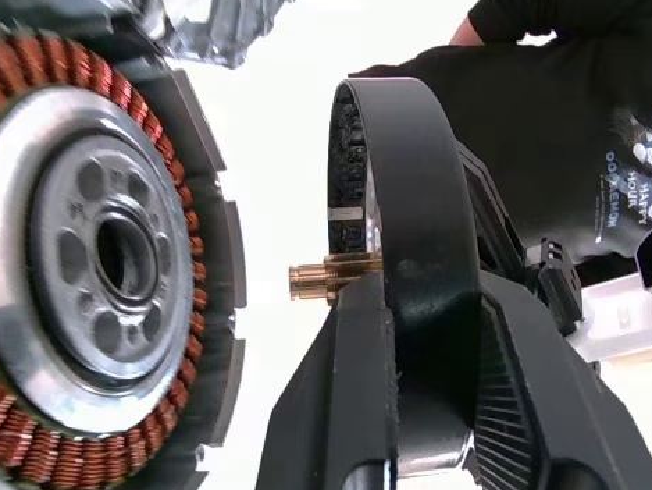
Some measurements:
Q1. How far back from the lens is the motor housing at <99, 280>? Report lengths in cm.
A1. Maybe 10.5 centimetres.

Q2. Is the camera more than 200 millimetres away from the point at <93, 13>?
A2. No.

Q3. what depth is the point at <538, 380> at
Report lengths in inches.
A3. About 2.5 inches.

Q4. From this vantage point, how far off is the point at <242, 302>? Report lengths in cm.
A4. 16.2 centimetres.

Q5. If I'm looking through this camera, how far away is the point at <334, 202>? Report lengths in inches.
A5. Depth: 7.0 inches.

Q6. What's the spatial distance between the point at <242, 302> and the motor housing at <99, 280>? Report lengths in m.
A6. About 0.060 metres, straight-line.

